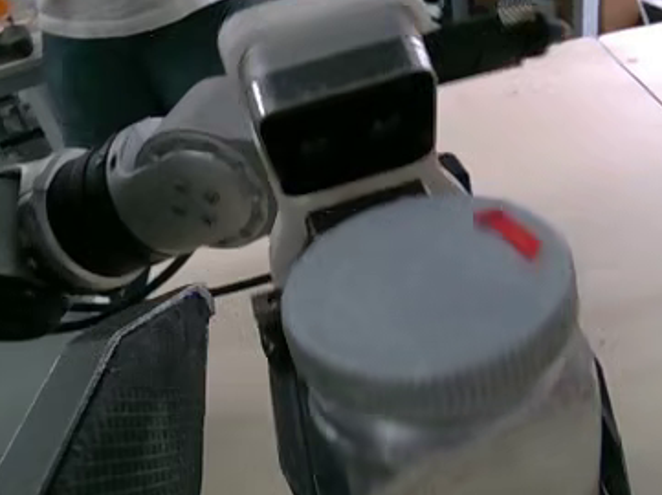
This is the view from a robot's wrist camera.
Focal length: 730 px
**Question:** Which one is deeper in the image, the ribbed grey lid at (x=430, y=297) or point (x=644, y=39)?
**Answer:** point (x=644, y=39)

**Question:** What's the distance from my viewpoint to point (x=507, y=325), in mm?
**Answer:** roughly 92 mm

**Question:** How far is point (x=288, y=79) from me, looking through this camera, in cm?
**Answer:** roughly 15.3 cm

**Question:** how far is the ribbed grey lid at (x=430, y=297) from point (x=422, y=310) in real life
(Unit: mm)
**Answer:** roughly 3 mm

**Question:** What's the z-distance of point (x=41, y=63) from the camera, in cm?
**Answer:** roughly 112.9 cm

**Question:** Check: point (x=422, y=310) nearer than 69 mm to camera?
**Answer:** no

